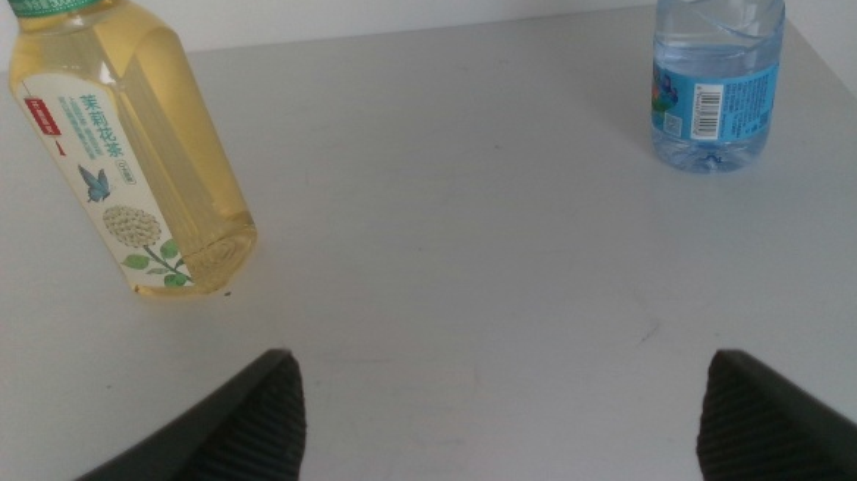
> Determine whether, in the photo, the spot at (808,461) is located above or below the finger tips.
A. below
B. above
A
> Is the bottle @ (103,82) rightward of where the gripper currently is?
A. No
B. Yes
A
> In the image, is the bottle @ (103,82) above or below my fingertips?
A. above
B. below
A
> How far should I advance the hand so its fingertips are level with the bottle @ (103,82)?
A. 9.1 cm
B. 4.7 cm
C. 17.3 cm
C
